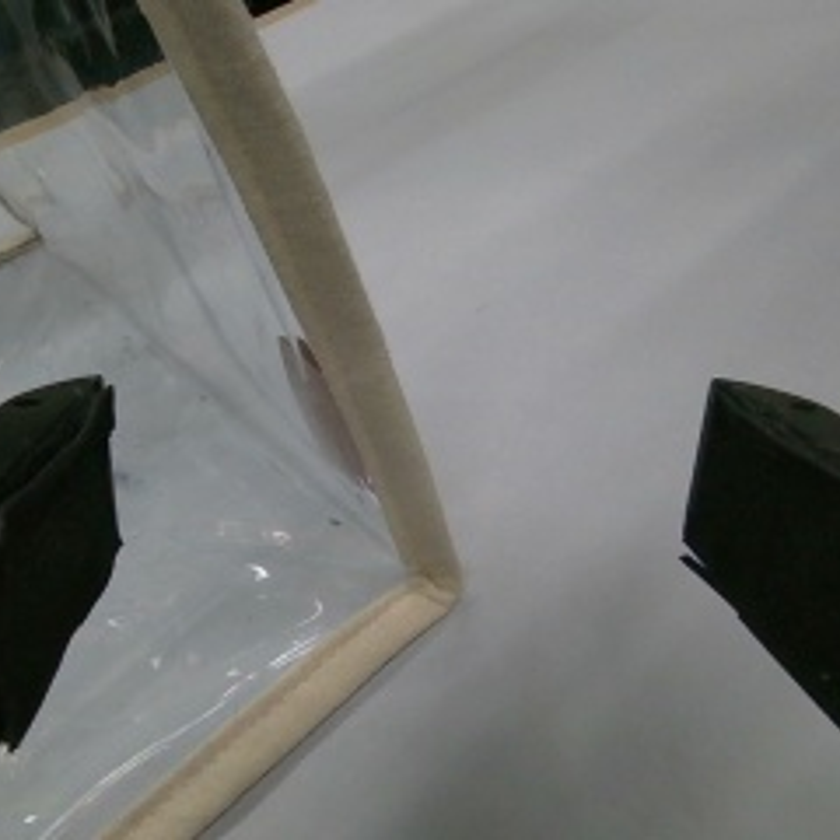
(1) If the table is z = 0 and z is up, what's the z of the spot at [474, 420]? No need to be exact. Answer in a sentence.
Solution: It's 0 mm up.
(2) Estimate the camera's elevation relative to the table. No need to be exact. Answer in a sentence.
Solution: It's 138 mm up.
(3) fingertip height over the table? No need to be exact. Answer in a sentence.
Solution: The drop is 58 mm.
